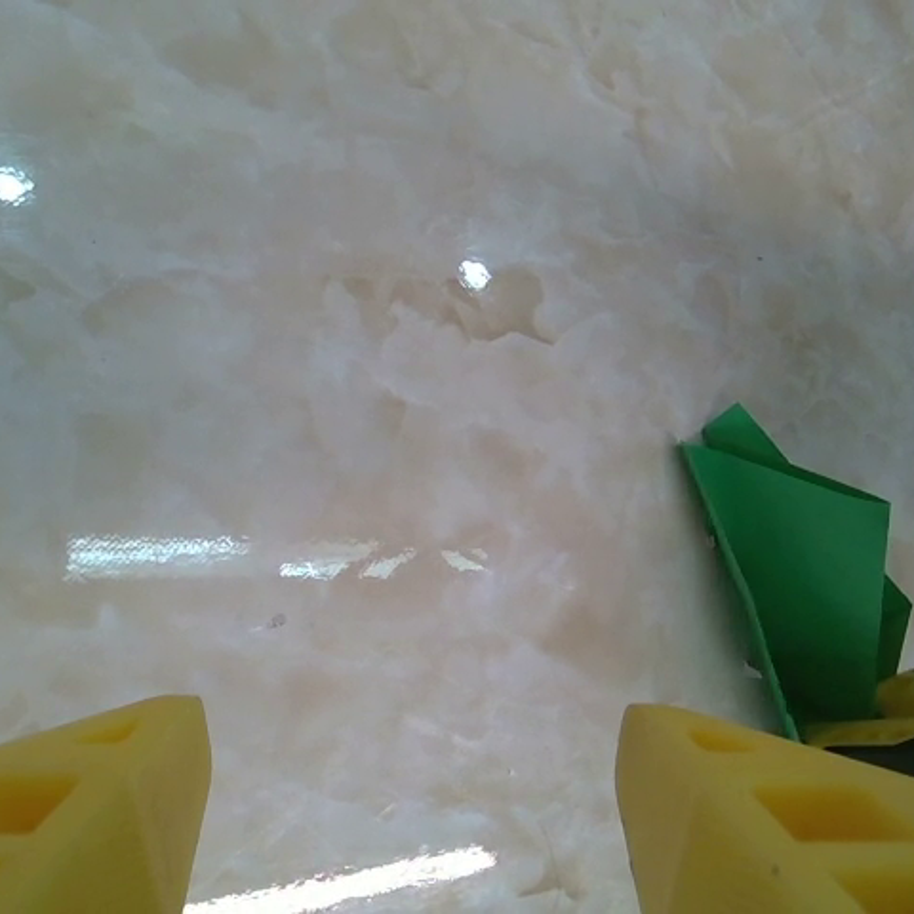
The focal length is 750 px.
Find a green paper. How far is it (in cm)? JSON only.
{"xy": [798, 534], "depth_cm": 26.9}
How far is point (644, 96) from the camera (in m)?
0.298
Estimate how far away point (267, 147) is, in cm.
22.1
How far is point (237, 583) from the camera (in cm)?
20.7
